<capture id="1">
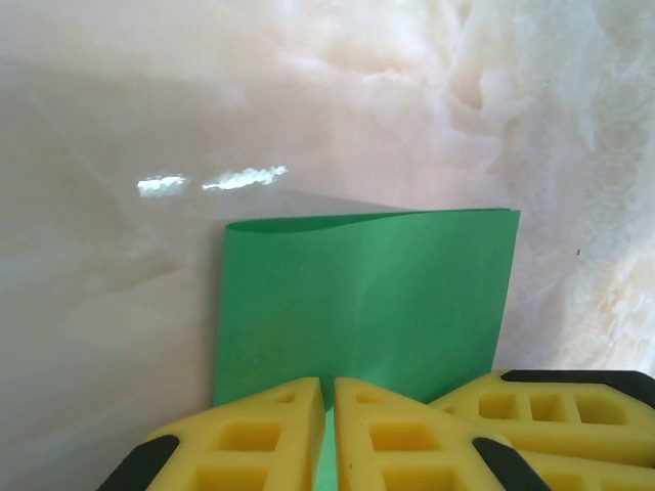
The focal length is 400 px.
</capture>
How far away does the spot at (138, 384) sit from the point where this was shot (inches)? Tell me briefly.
The depth is 2.8in.
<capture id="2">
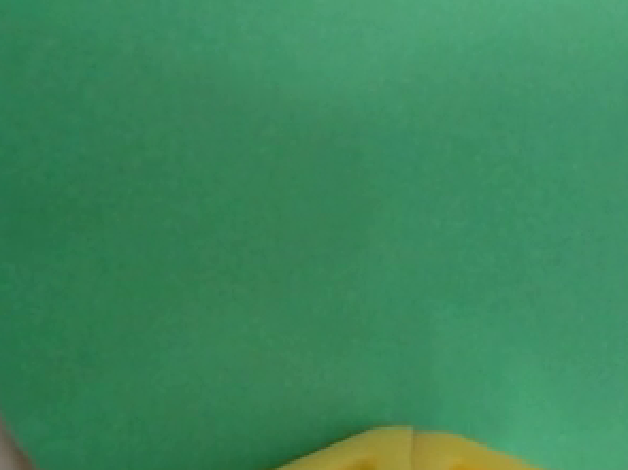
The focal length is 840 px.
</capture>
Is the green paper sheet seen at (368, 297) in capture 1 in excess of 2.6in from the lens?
yes
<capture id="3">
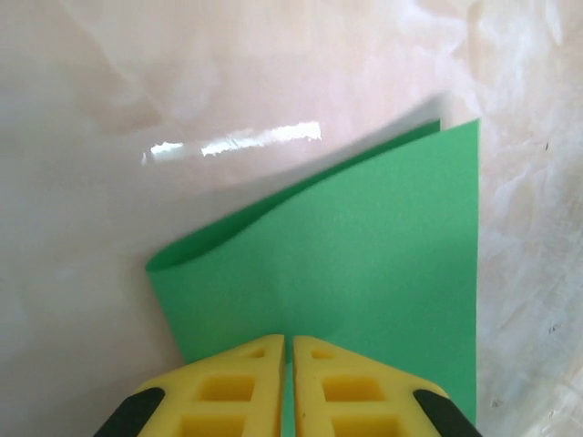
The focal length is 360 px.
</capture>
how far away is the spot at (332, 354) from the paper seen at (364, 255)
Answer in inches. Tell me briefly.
Estimated: 1.3in.
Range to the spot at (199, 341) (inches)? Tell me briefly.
Approximately 3.2in.
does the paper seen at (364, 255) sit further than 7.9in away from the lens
no
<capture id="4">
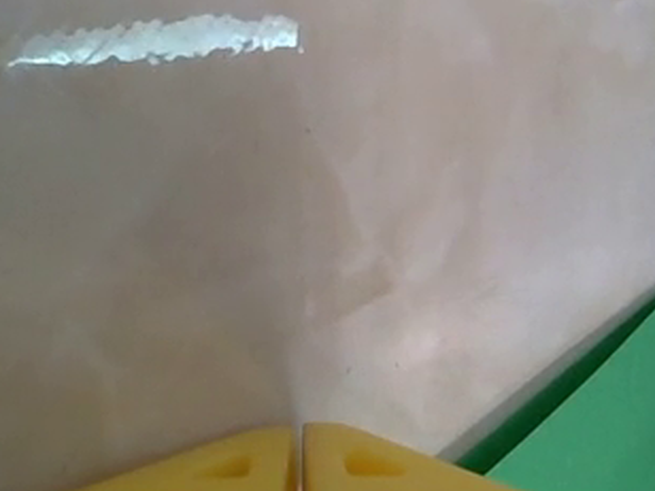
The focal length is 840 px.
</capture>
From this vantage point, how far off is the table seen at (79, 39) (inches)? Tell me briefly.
About 2.7in.
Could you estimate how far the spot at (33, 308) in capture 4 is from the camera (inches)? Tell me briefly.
I'd say 2.9in.
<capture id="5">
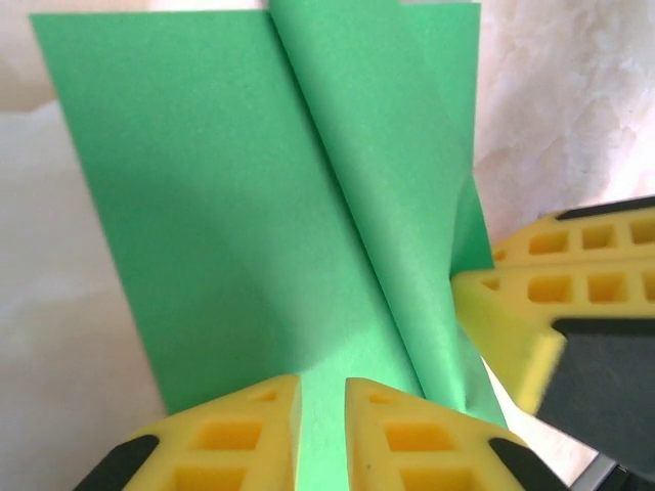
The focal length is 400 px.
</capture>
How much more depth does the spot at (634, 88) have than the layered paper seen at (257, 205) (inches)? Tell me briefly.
The spot at (634, 88) is farther by 3.5in.
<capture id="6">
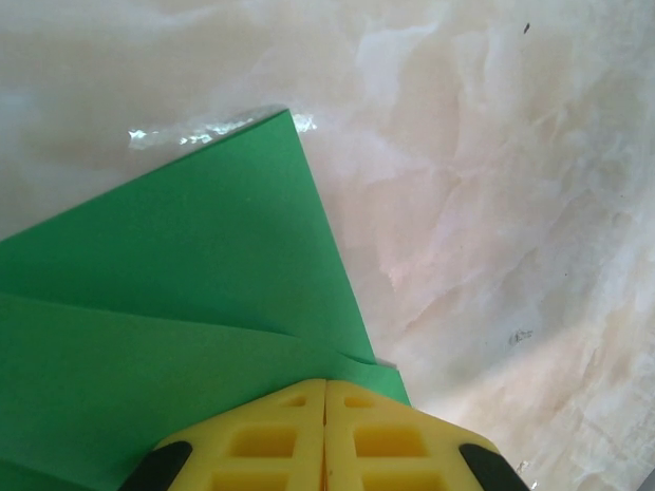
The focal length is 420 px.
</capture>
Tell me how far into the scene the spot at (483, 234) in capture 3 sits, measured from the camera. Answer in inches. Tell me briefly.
5.3in, roughly.
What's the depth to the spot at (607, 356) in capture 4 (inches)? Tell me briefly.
The camera is 5.5in from the spot at (607, 356) in capture 4.
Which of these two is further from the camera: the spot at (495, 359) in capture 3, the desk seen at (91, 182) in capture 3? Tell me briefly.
The more distant is the spot at (495, 359) in capture 3.
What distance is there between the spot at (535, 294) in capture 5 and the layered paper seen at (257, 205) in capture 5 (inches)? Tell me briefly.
2.6in or so.
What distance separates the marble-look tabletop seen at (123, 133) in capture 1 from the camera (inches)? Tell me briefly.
About 2.4in from the camera.
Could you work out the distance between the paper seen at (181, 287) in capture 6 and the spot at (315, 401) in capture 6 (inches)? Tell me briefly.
~1.3in
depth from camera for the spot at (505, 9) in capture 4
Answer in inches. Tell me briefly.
Maybe 4.0in.
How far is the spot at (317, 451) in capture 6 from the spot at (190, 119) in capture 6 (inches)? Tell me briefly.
That's roughly 2.1in.
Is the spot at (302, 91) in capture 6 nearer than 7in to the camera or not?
yes
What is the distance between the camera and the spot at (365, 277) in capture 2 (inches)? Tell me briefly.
Maybe 3.5in.
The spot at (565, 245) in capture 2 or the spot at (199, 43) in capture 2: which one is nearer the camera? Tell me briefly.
Pretty sure it's the spot at (199, 43) in capture 2.
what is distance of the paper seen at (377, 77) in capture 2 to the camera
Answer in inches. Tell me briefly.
Approximately 3.3in.
